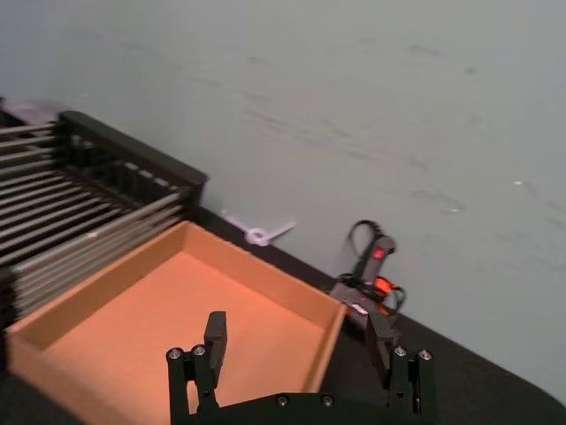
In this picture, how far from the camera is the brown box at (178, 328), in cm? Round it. Estimated at 32cm.
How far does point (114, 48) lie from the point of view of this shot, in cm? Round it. 47cm.
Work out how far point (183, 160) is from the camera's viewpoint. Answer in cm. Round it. I'd say 49cm.
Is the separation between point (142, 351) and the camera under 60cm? yes
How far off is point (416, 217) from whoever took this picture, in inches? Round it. It's roughly 15in from the lens.
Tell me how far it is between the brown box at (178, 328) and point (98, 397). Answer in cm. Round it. They're about 11cm apart.
